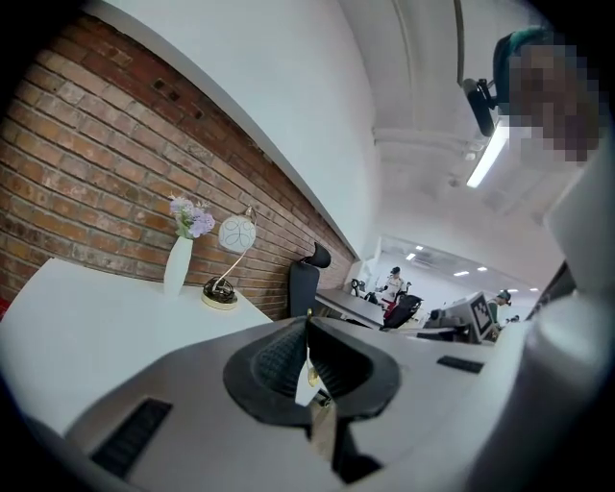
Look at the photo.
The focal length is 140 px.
From the lens, the spot at pixel (286, 222) is about 953 mm away.
Seen from the camera, the spot at pixel (262, 140) lies at a depth of 521 mm.
In this image, the depth of the spot at pixel (206, 278) is roughly 584 mm.
The real-world distance between the spot at pixel (264, 298) and the spot at pixel (286, 222) is approximately 558 mm.
The spot at pixel (317, 216) and the spot at pixel (409, 241) differ in depth, and the closer of them is the spot at pixel (317, 216).
